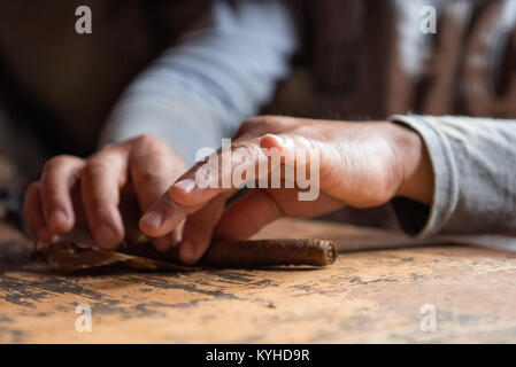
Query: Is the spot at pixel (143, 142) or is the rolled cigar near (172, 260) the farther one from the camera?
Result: spot at pixel (143, 142)
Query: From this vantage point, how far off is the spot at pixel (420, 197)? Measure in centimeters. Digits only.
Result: 54.1
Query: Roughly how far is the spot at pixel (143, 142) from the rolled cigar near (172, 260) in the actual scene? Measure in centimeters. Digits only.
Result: 11.4
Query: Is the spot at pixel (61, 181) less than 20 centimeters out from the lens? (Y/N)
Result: N
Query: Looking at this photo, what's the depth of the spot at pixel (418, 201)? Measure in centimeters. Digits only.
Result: 54.8
